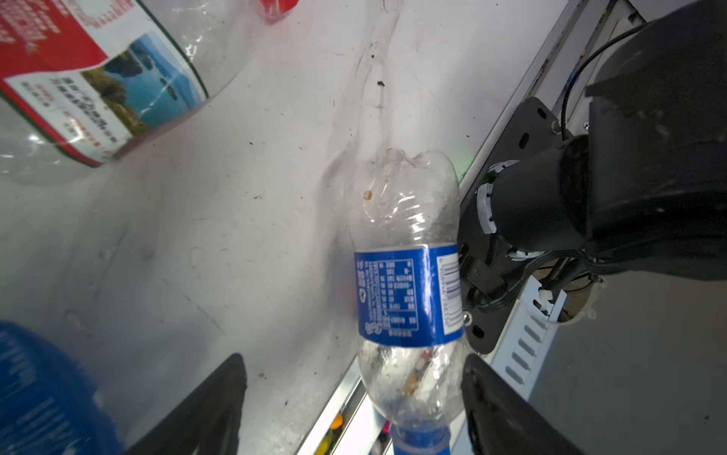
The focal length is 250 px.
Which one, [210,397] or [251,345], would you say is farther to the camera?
[251,345]

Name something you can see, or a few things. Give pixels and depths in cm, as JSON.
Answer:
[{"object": "blue-label bottle", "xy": [409, 293], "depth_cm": 11.7}]

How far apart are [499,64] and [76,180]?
0.313m

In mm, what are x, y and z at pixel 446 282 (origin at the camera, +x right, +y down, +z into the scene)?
(42, 26, 120)

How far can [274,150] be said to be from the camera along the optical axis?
165 mm

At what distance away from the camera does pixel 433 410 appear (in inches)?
4.69

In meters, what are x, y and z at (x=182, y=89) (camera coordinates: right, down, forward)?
(-0.083, -0.060, 0.122)

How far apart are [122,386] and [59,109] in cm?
12.1

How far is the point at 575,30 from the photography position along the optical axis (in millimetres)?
266

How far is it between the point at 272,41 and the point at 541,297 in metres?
0.270

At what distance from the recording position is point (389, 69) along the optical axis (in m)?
0.197

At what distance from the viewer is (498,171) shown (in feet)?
0.622

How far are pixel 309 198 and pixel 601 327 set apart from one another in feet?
0.865

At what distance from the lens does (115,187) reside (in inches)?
5.47

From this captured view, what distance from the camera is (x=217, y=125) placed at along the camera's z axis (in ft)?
0.517

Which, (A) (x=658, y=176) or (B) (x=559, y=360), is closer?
(A) (x=658, y=176)

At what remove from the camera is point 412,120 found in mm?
196
